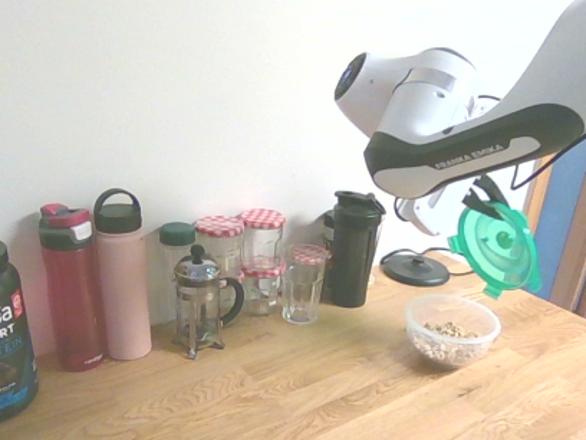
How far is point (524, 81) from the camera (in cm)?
50.3
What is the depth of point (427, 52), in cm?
66.1
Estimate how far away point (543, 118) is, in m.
0.491
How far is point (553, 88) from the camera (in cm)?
48.1
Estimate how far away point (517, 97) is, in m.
0.507
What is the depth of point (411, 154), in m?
0.609
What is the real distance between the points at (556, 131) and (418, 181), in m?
0.165
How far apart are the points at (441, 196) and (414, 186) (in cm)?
19.2
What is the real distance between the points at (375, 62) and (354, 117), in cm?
7.2
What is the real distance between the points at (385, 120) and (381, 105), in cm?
5.8
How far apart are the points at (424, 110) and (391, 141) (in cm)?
5.1
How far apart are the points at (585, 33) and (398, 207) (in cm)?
37.4
